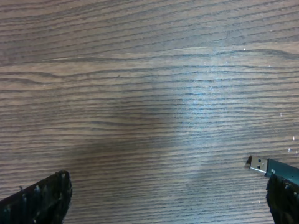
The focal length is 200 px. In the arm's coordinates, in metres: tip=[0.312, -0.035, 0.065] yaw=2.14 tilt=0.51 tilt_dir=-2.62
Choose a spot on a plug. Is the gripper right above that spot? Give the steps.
Plug: at (259, 165)
Going straight down, the gripper lands at: (168, 157)
Offset right in the picture ~ 0.073 m
Offset up in the picture ~ -0.004 m
Picture right, in the arm's axes = (cos(yaw), sin(yaw)) = (cos(2.14), sin(2.14)) = (-0.539, 0.842)
Picture up, in the arm's axes = (-sin(yaw), cos(yaw)) = (-0.842, -0.539)
Move = offset right * picture right + offset up * picture up = 0.073 * (-0.539, 0.842) + (-0.004) * (-0.842, -0.539) = (-0.036, 0.064) m
New position = tip + move = (0.312, -0.035) + (-0.036, 0.064) = (0.276, 0.029) m
Distance to move = sqrt((-0.036)**2 + 0.064**2) = 0.073 m
Lined up (within 0.02 m)? 0.073 >= 0.02, so no
